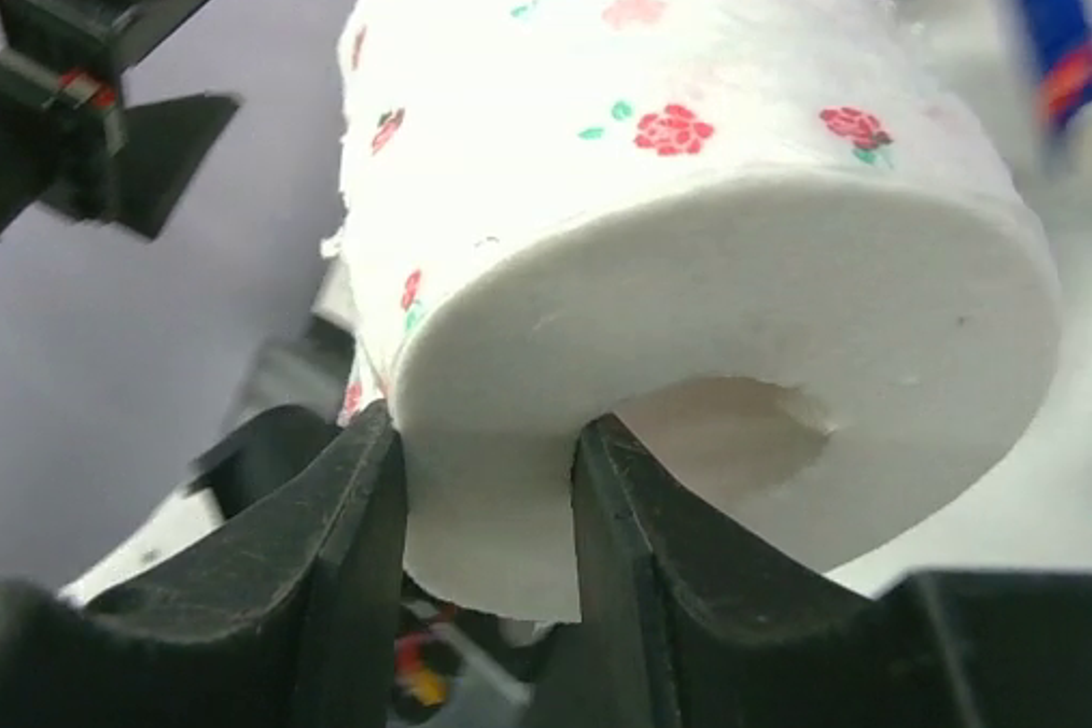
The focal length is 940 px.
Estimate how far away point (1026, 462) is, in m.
0.344
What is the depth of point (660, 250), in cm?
10.8
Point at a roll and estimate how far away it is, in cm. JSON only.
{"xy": [688, 225], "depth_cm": 10.6}
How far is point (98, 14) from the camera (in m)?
0.322
